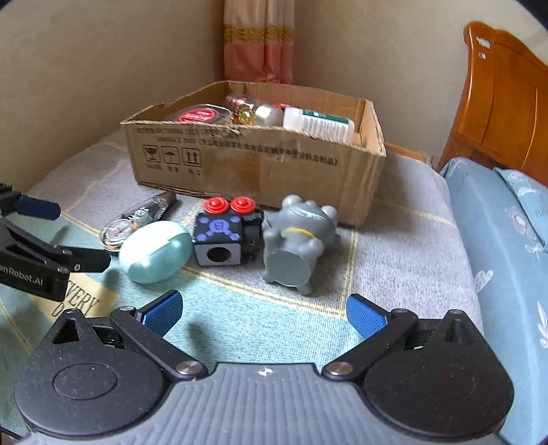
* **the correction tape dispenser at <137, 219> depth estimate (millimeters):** 211
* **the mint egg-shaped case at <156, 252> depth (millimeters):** 171
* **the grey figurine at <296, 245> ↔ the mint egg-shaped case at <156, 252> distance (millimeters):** 98
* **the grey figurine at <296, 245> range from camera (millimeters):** 160
